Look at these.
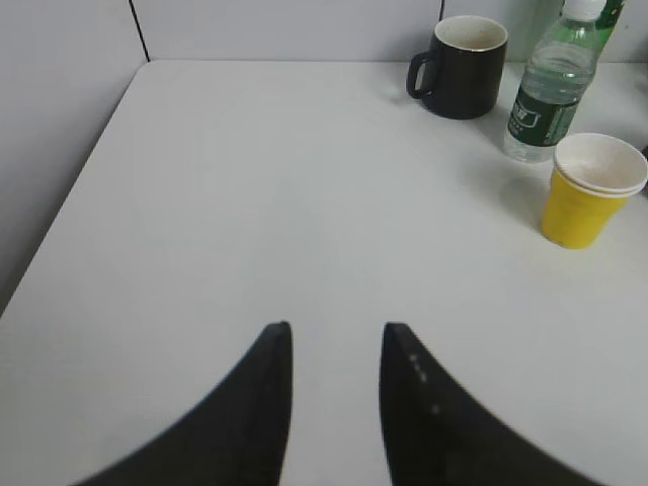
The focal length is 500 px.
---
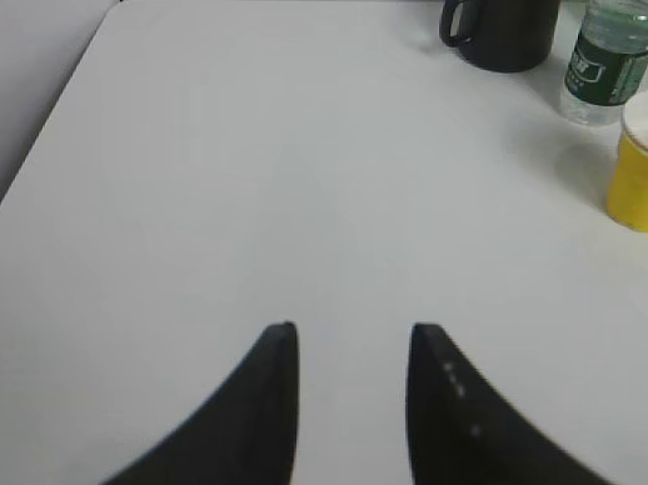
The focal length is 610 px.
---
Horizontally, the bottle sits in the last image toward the right.
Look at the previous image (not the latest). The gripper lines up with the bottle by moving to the right.
